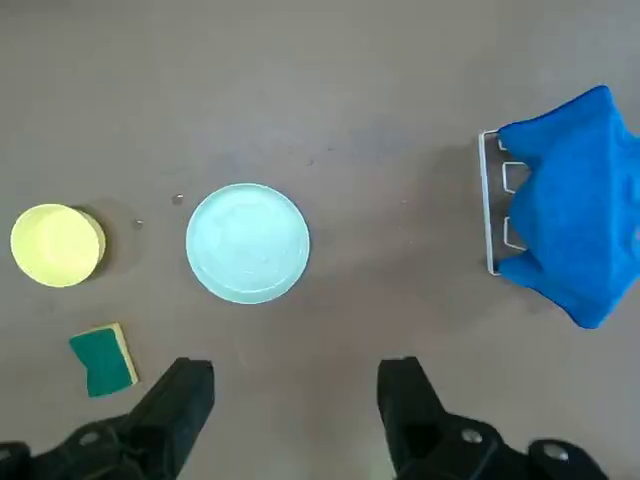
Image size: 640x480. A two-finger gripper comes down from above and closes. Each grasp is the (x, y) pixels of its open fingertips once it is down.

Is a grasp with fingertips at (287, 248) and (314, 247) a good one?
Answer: Yes

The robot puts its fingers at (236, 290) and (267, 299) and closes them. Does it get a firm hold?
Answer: No

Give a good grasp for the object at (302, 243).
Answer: [[250, 279], [257, 309]]

